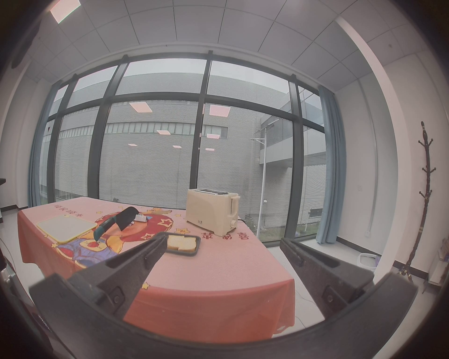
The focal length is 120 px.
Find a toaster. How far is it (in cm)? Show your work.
Location: (211, 210)
Opposite edges: (209, 230), (214, 190)
Span in pixels = √((214 − 209)² + (230 − 190)²) = 40 px
True span ≈ 16.5 cm
Depth = focal length × true span ÷ span in pixels = 120 × 16.5 ÷ 40 = 49.5 cm
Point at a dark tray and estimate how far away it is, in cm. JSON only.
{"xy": [192, 253], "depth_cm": 31.1}
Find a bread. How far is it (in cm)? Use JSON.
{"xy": [181, 243], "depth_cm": 34.8}
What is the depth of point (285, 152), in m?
1.599
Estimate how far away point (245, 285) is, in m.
0.214
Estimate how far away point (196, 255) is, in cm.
31.7
